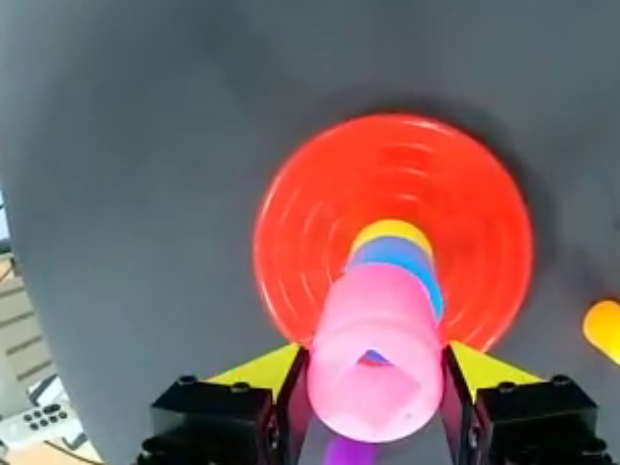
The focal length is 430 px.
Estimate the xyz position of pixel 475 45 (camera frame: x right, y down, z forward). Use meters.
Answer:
(0.100, -0.116, 0.233)

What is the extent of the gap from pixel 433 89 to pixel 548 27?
9.0cm

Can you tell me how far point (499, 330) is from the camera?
23.4 cm

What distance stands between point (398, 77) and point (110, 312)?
286mm

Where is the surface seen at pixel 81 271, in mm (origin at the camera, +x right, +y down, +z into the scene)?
(-196, 36, 327)

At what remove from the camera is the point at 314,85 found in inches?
10.26

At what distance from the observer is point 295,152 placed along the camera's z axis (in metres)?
0.269

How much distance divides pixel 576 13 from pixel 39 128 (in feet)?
1.428

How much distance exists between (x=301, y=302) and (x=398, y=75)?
15.1cm

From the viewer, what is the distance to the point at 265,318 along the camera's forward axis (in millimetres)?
291

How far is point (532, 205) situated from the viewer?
0.786ft

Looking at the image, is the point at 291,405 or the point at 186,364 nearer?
the point at 291,405

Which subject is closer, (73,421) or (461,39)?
(461,39)

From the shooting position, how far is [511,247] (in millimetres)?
226

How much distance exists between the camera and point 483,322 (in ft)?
0.772

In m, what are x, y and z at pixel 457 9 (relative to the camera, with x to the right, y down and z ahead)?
(0.089, -0.141, 0.231)

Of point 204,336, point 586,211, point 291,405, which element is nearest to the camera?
point 291,405

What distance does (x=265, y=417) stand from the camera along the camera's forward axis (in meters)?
0.077

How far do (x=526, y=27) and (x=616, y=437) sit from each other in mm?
319

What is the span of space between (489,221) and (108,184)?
27.4 centimetres

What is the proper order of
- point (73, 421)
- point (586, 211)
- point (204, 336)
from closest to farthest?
1. point (586, 211)
2. point (204, 336)
3. point (73, 421)

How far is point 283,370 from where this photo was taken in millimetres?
97
